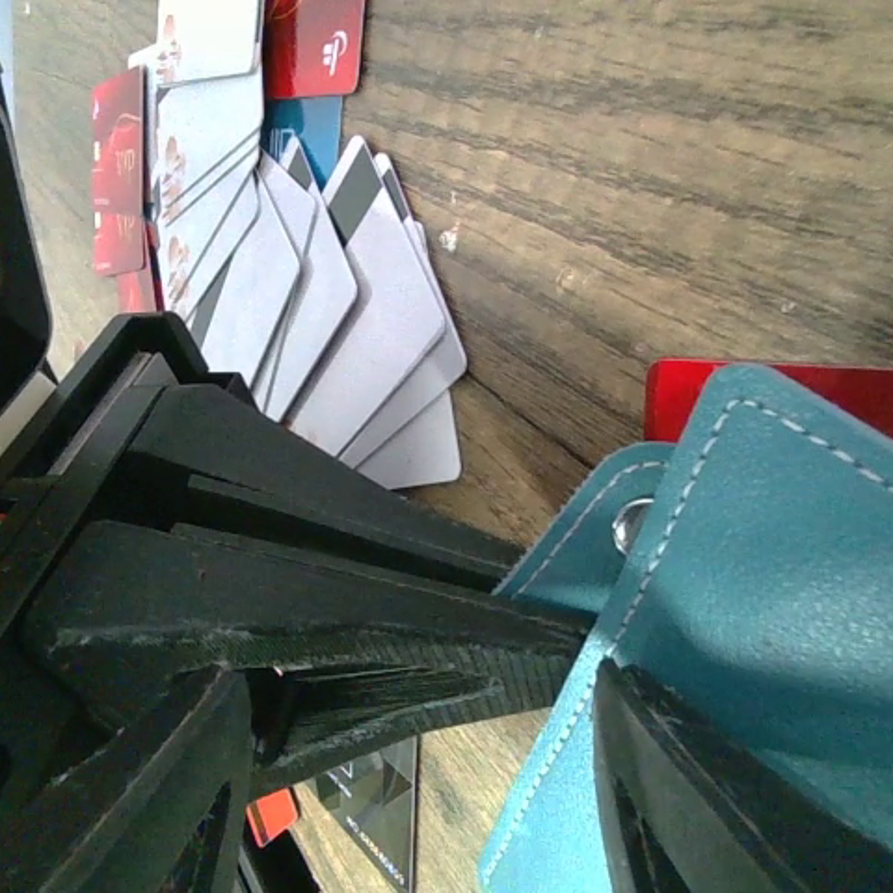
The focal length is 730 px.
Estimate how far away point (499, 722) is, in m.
0.145
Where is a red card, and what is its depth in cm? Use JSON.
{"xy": [119, 134], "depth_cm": 29.6}
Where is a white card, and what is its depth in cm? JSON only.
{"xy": [445, 363], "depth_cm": 14.5}
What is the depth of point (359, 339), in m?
0.168
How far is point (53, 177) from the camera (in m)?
0.417
